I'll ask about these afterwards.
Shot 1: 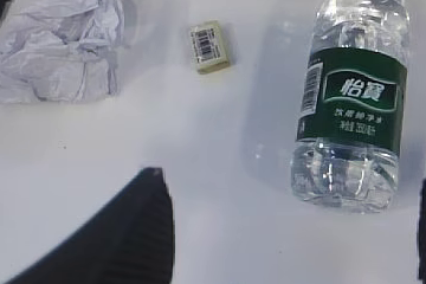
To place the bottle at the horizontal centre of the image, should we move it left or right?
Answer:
left
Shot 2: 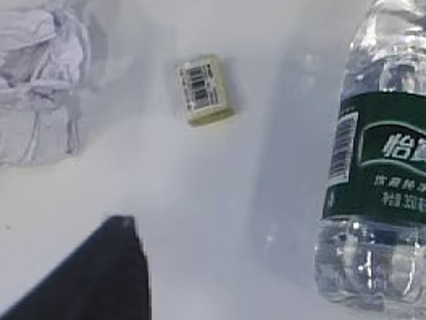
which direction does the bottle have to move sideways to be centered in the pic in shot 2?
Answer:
left
